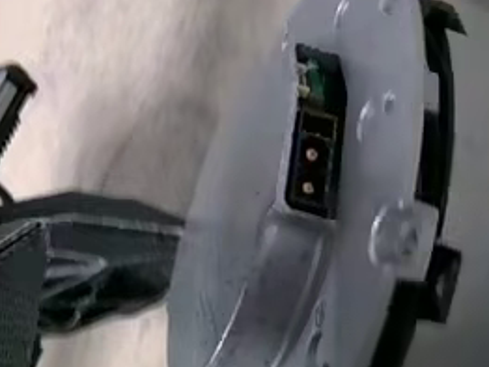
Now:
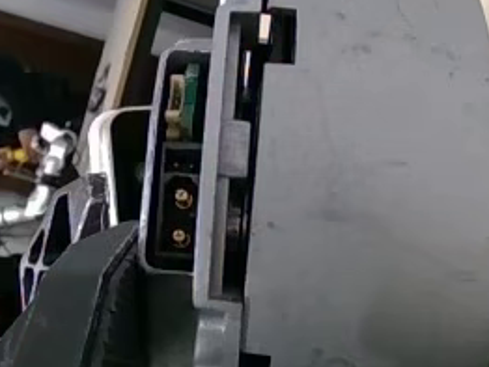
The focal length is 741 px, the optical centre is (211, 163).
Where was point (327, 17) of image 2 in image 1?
moved
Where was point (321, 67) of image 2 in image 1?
moved
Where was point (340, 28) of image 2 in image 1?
moved
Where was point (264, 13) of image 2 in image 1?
moved
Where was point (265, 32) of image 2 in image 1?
moved
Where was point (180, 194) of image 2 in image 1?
on the gripper
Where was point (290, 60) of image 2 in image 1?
moved
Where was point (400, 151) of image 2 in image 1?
moved
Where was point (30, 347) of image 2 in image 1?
on the gripper
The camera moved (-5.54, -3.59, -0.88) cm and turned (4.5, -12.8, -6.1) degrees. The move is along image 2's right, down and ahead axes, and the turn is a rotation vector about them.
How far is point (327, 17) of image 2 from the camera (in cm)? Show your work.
Same point in image 1: it moved, so can't triangulate
Depth ≈ 8.9 cm
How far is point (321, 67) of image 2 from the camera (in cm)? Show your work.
Same point in image 1: it moved, so can't triangulate
Depth ≈ 8.5 cm
